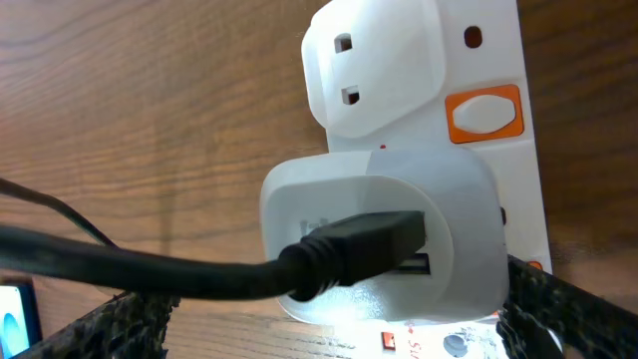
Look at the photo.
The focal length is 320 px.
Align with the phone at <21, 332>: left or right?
left

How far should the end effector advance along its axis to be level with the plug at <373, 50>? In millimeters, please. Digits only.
42

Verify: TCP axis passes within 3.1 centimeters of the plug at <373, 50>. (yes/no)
no

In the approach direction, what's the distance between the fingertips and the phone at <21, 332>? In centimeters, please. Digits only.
14

